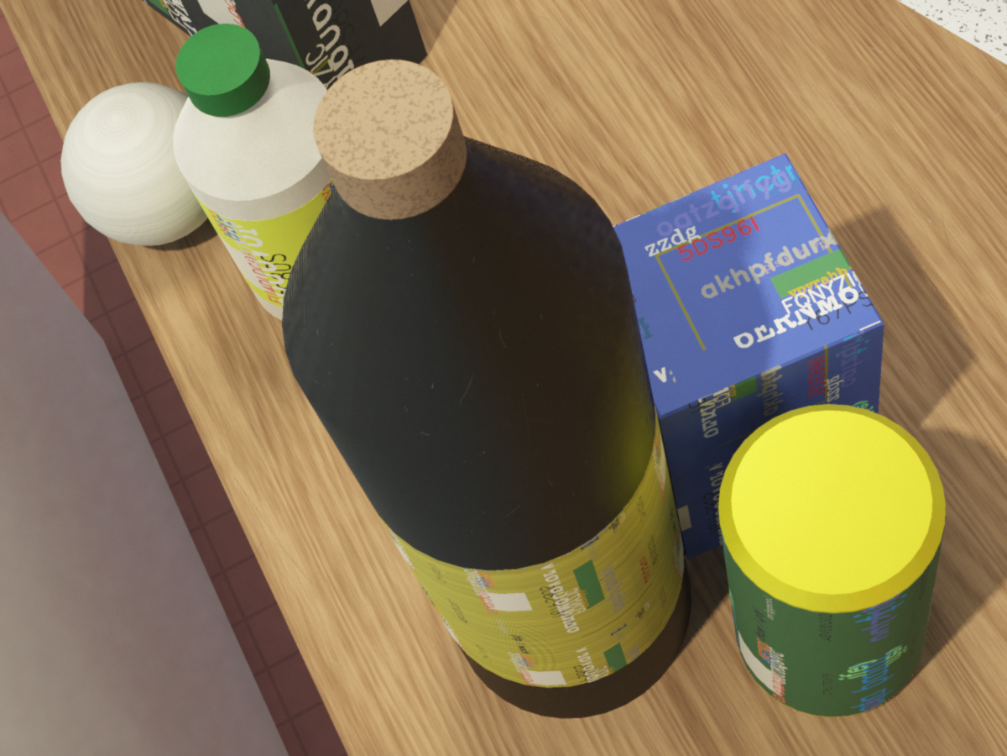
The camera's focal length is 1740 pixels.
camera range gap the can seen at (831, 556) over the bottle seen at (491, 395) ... 99 millimetres
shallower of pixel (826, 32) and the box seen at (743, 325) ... The box seen at (743, 325)
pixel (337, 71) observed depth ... 718 millimetres
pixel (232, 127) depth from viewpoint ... 609 millimetres
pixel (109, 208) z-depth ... 694 millimetres
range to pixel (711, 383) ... 532 millimetres
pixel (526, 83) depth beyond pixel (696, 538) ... 121 millimetres
